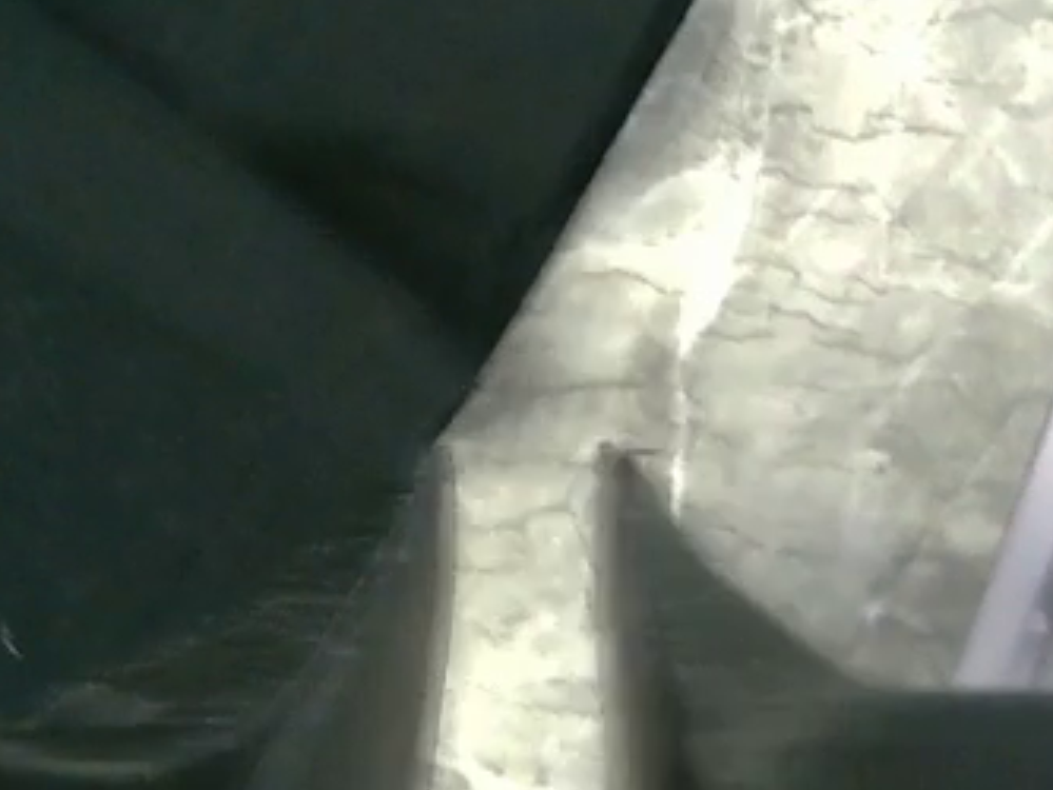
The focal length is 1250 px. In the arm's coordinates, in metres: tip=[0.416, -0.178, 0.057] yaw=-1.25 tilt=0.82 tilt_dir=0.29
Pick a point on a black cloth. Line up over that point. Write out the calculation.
Black cloth: at (86, 74)
Spot straight below the gripper: (525, 431)
Offset right in the image ≈ -0.060 m
Offset up in the image ≈ 0.053 m
Image right, in the arm's axes = (cos(yaw), sin(yaw)) = (cos(-1.25), sin(-1.25)) = (0.315, -0.949)
Image up, in the arm's axes = (-sin(yaw), cos(yaw)) = (0.949, 0.315)
Move = offset right × image right + offset up × image up = -0.060 × (0.315, -0.949) + 0.053 × (0.949, 0.315) = (0.031, 0.074) m
New position = tip + move = (0.416, -0.178) + (0.031, 0.074) = (0.447, -0.104) m
Distance to move = √(0.031² + 0.074²) = 0.080 m
Lined up before moving (within 0.02 m)? 0.080 ≥ 0.02, so no
